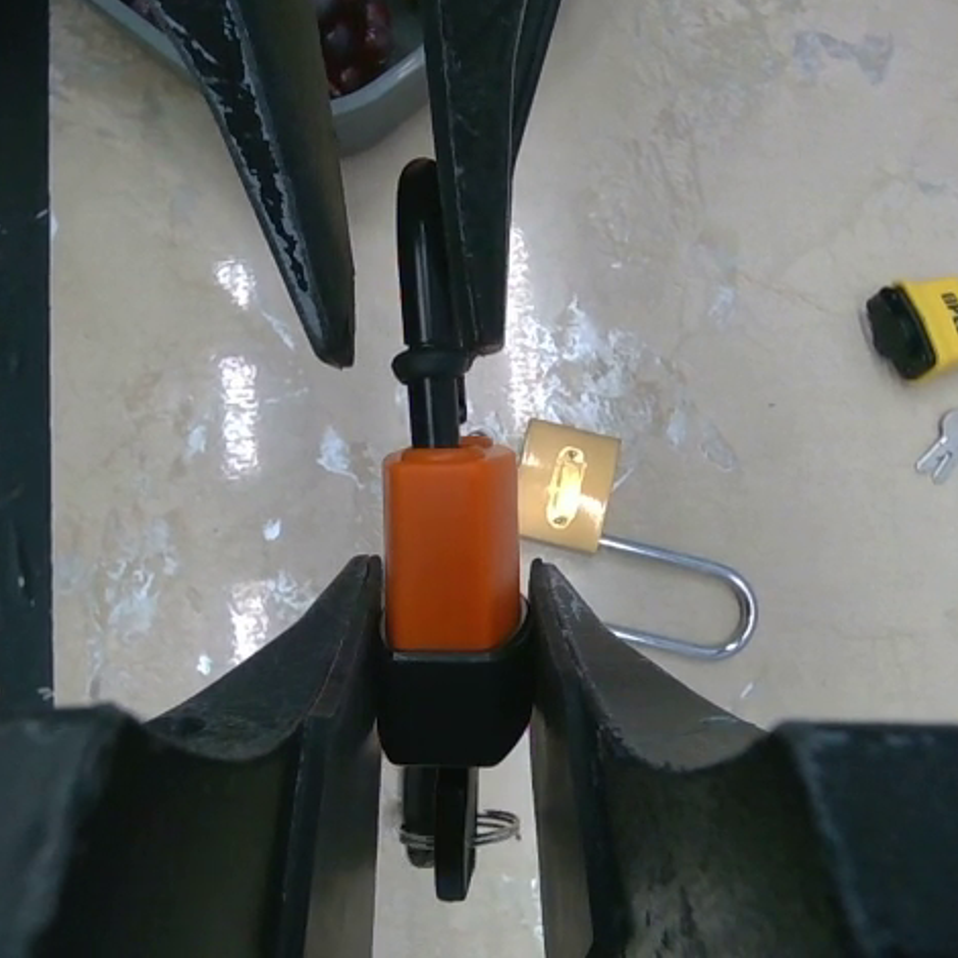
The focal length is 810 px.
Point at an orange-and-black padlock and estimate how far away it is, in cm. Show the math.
Position in the image: (936, 325)
Opposite edges: (930, 280), (955, 364)
Apparent size = √((955 - 930)² + (364 - 280)²) = 88 px
Real size ≈ 4.4 cm
Distance = focal length × real size / apparent size = 810 × 4.4 / 88 = 40.5 cm
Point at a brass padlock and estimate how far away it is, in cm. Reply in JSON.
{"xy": [565, 463], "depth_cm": 37.9}
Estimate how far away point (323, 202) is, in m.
0.101
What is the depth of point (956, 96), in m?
0.436
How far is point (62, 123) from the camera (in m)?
0.429
